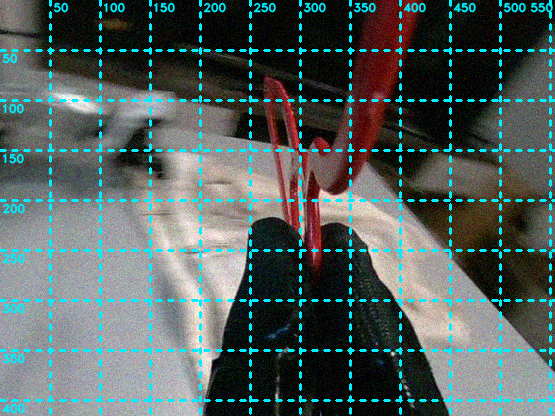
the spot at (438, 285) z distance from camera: 567 mm
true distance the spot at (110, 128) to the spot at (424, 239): 557 mm
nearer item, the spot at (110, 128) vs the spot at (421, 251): the spot at (110, 128)
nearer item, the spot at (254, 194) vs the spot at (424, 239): the spot at (254, 194)
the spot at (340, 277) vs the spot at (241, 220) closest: the spot at (340, 277)
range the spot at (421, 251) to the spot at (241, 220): 342 mm
